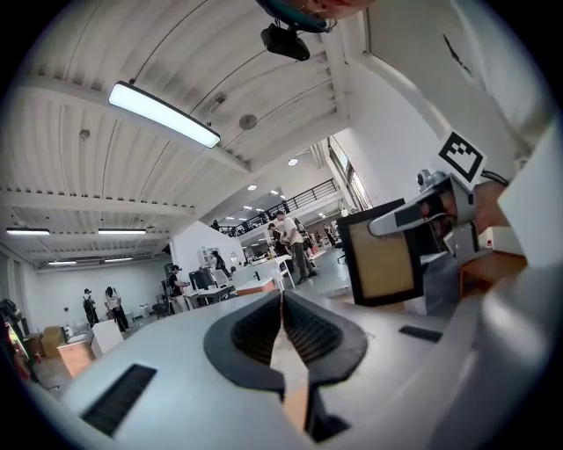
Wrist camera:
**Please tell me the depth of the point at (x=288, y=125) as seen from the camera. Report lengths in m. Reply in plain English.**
The point at (x=288, y=125) lies at roughly 1.851 m from the camera.

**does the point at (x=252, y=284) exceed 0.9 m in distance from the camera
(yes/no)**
yes

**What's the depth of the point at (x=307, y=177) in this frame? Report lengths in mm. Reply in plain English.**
The z-distance from the camera to the point at (x=307, y=177) is 5082 mm.

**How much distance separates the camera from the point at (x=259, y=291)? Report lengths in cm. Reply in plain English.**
The point at (x=259, y=291) sits 202.6 cm from the camera.

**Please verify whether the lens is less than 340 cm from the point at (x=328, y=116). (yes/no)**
yes

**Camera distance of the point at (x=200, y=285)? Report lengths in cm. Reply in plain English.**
Looking through the camera, the point at (x=200, y=285) is about 351.1 cm away.

